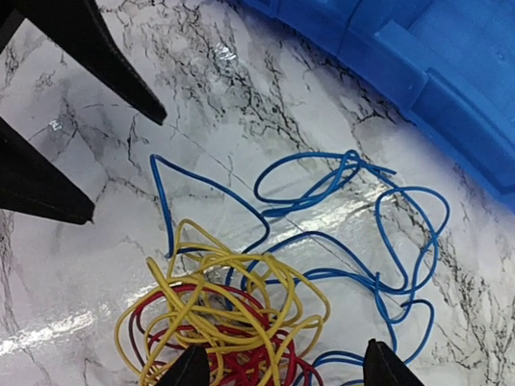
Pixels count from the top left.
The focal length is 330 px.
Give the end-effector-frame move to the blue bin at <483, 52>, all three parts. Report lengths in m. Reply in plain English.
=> The gripper-frame move from the fingertips to the blue bin at <483, 52> is 0.138 m to the right, 0.094 m up and 0.150 m forward.
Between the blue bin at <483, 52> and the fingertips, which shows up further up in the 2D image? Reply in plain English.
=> In the 2D image, the blue bin at <483, 52> appears further up.
